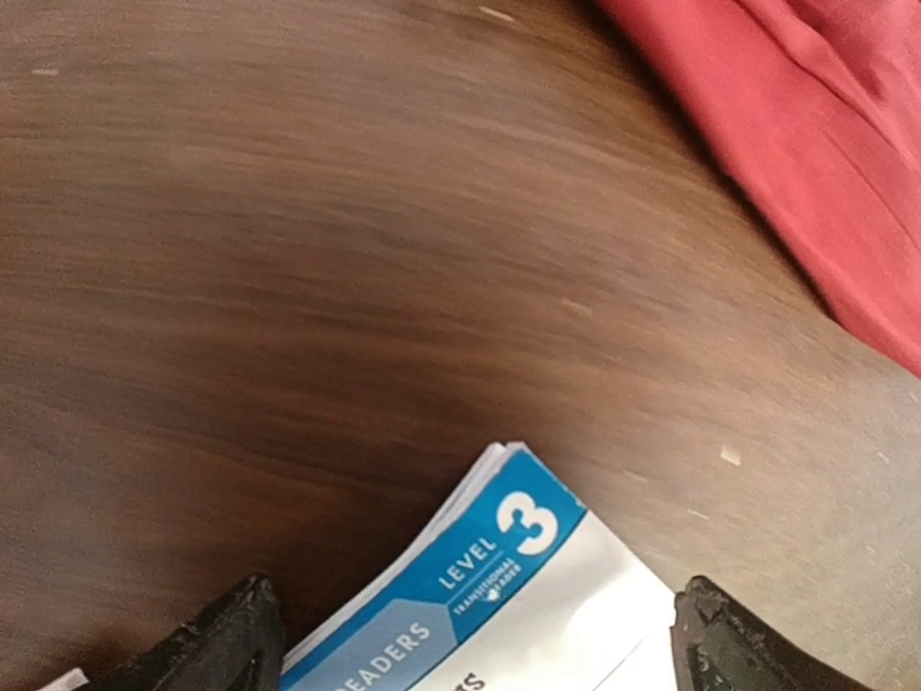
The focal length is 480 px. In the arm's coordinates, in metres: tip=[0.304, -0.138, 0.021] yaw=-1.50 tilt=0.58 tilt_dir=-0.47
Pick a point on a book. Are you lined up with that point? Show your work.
Book: at (515, 593)
Spot straight below the gripper: (471, 603)
Error right in the image: about 0.010 m
Error up in the image: about 0.001 m
Image right, in the arm's axes = (cos(yaw), sin(yaw)) = (cos(-1.50), sin(-1.50)) = (0.071, -0.997)
Image up, in the arm's axes = (-sin(yaw), cos(yaw)) = (0.997, 0.071)
Move = error right * image right + error up * image up = 0.010 * (0.071, -0.997) + 0.001 * (0.997, 0.071) = (0.002, -0.010) m
New position = tip + move = (0.304, -0.138) + (0.002, -0.010) = (0.306, -0.148) m
Distance to move = sqrt(0.002^2 + (-0.010)^2) = 0.010 m
Lined up (within 0.02 m)? 0.010 < 0.02, so yes
